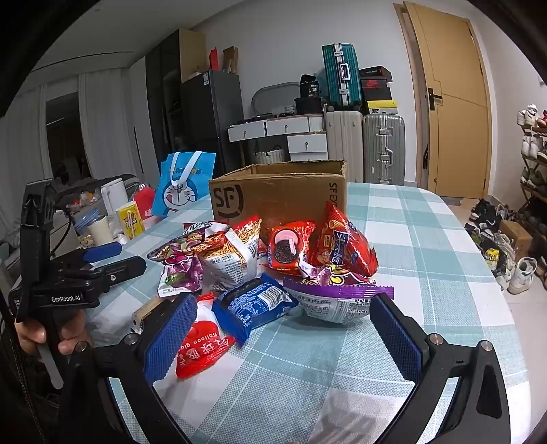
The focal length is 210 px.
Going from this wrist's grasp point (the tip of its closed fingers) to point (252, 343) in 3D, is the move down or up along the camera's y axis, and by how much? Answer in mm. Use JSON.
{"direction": "down", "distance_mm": 62}

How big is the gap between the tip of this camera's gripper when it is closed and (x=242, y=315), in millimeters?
72

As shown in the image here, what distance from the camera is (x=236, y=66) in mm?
1933

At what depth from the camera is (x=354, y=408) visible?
0.11m

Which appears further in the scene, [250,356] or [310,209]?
[310,209]

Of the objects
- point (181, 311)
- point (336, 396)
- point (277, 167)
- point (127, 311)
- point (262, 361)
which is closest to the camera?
point (181, 311)

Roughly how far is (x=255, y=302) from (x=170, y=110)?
2.92 m

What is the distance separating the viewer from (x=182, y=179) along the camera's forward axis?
2.207 feet

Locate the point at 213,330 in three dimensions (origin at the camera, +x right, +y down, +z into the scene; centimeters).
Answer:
(-6.1, 8.2, 16.2)

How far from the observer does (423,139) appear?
1.65 metres

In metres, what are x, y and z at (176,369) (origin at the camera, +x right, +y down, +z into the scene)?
(-0.093, 0.116, 0.137)

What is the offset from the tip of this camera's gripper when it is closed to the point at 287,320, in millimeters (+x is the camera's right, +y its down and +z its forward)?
(3, 46, 65)

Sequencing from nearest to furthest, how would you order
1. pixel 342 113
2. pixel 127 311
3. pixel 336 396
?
pixel 336 396, pixel 127 311, pixel 342 113

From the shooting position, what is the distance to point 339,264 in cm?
22.3

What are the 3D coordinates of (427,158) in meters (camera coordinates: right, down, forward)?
(1.462, -0.790, 1.670)

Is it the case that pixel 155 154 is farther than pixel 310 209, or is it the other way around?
pixel 155 154

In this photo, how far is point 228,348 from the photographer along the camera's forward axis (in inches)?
6.44

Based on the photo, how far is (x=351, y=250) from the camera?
213mm

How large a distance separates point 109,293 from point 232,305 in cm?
25.5

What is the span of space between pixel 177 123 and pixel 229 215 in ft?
8.65

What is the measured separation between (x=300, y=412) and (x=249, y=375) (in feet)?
0.17

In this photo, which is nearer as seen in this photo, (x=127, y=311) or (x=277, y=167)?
(x=127, y=311)

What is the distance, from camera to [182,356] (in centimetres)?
14.2

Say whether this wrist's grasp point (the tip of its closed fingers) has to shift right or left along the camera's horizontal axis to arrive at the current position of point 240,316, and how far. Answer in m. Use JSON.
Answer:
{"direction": "left", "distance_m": 0.040}

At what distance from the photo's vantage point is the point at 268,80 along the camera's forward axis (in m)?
1.94

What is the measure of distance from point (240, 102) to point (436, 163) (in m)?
2.31

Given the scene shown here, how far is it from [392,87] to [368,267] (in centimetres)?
228.8
